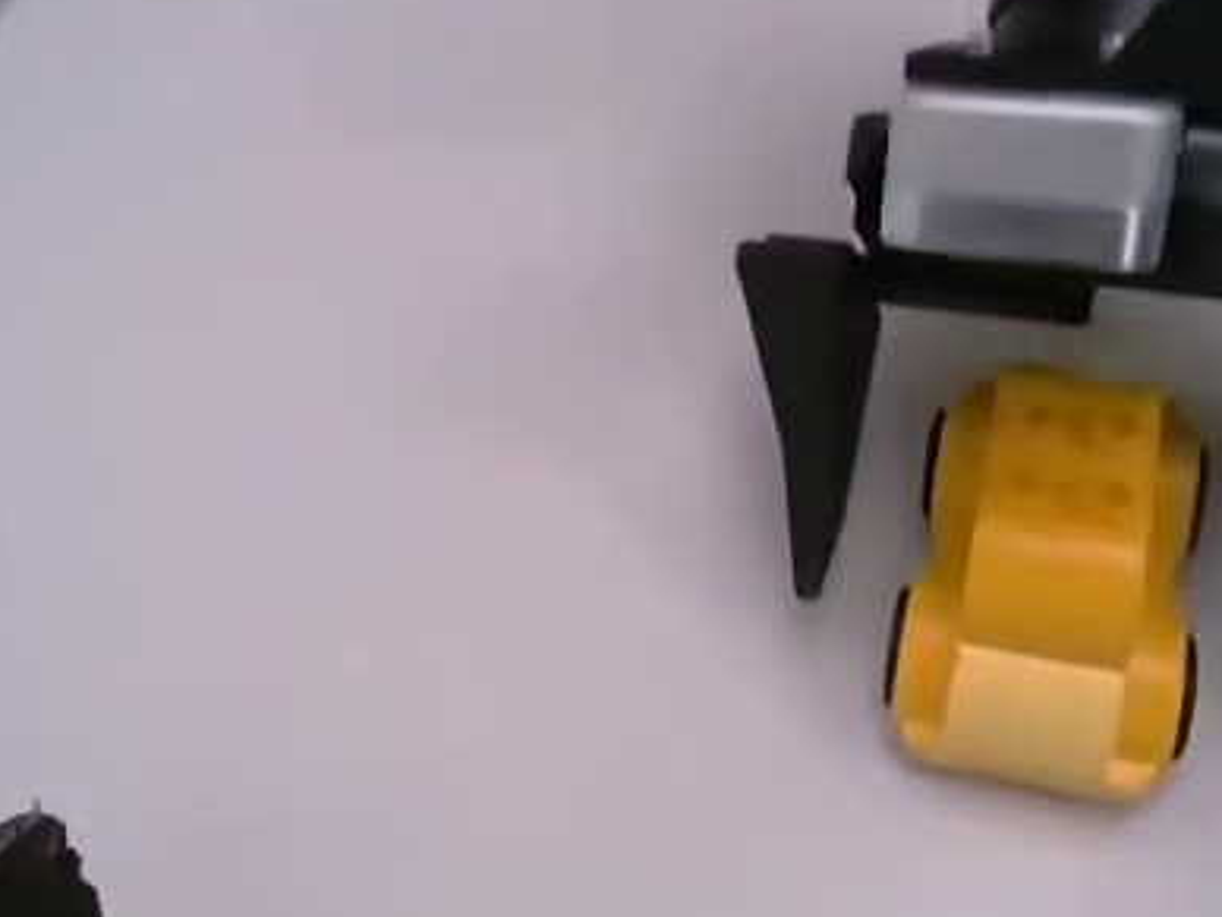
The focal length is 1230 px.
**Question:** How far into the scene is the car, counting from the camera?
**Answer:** It's roughly 0.239 m from the lens.

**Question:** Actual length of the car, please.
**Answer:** 0.086 m, roughly.

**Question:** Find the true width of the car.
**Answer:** Approximately 0.051 m.

